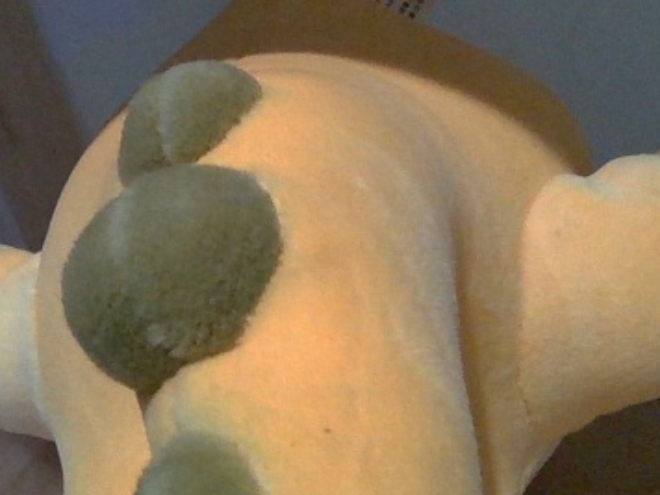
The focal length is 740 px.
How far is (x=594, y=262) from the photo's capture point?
0.135 meters

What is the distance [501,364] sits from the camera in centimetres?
12.8

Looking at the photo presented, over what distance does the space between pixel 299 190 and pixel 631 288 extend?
0.078 meters

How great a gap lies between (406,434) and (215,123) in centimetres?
4.2

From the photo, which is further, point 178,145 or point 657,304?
point 657,304

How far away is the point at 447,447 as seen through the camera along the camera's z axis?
7.2 centimetres

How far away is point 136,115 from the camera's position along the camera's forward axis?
8.8 cm

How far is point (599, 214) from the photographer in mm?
139

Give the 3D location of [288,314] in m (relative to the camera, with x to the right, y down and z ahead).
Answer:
(-0.004, 0.006, 0.071)

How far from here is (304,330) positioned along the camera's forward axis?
0.071 m

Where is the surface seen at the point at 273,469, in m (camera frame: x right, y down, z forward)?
(-0.005, 0.019, 0.062)

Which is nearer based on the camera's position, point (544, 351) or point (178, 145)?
point (178, 145)

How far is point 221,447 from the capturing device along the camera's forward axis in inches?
2.50

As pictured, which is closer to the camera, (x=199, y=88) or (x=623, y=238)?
(x=199, y=88)

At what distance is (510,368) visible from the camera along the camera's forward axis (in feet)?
0.429

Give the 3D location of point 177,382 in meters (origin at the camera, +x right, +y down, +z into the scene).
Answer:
(-0.015, 0.013, 0.070)

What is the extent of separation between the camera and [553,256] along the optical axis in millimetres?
134

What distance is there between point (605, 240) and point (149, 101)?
8.7 cm

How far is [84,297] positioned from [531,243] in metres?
0.088

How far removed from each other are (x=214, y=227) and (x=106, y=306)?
0.013 meters
